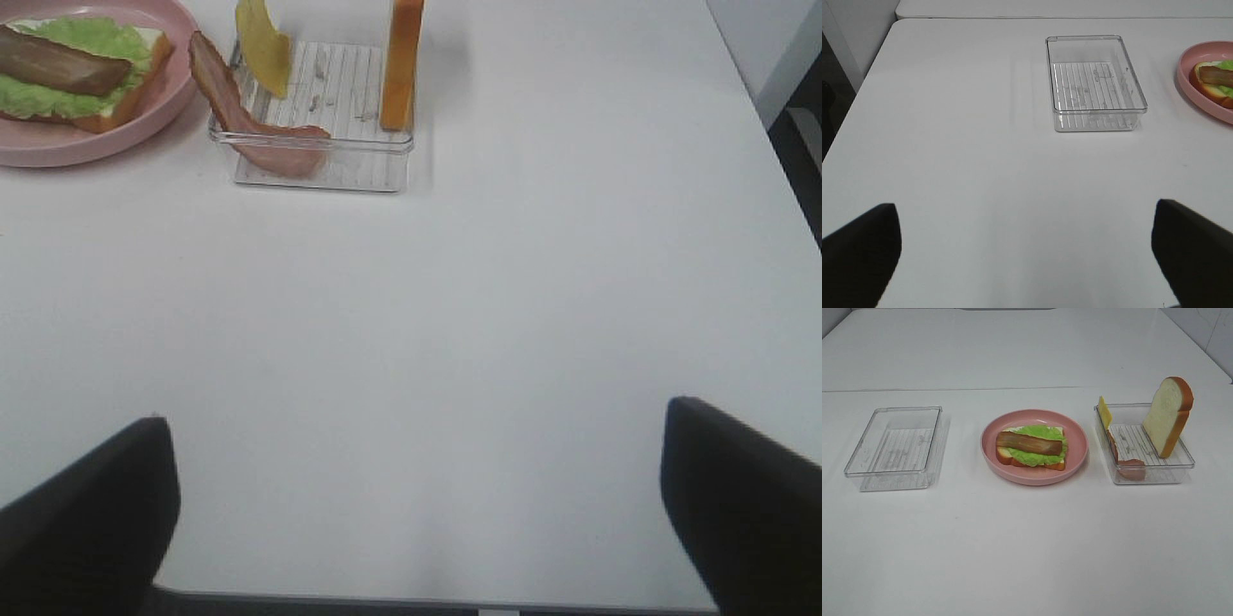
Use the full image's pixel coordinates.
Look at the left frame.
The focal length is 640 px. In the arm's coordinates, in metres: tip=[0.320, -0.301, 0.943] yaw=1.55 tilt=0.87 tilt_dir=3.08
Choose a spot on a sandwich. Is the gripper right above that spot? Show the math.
Sandwich: at (82, 71)
Where the gripper would land: (377, 568)
Error right in the image ≈ -0.214 m
Error up in the image ≈ 0.326 m
Image right, in the arm's axes = (cos(yaw), sin(yaw)) = (cos(1.55), sin(1.55)) = (0.021, 1.000)
Image up, in the arm's axes = (-sin(yaw), cos(yaw)) = (-1.000, 0.021)
Move = error right · image right + error up · image up = -0.214 · (0.021, 1.000) + 0.326 · (-1.000, 0.021) = (-0.330, -0.207) m
Goal = tip + move = (0.320, -0.301) + (-0.330, -0.207) = (-0.010, -0.508) m
Length of the move = √((-0.330)² + (-0.207)²) = 0.390 m
Lined up (within 0.02 m)? 0.390 ≥ 0.02, so no
